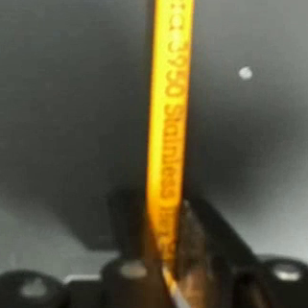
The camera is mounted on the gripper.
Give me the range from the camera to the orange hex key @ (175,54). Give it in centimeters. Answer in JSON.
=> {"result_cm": 16.0}
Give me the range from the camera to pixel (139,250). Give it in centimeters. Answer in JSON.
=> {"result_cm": 13.9}
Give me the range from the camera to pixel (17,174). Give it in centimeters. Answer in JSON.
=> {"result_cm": 16.7}
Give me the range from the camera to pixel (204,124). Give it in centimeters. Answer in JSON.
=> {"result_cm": 17.0}
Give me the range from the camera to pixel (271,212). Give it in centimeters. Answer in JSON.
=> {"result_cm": 17.9}
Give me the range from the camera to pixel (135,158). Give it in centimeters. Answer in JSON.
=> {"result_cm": 17.0}
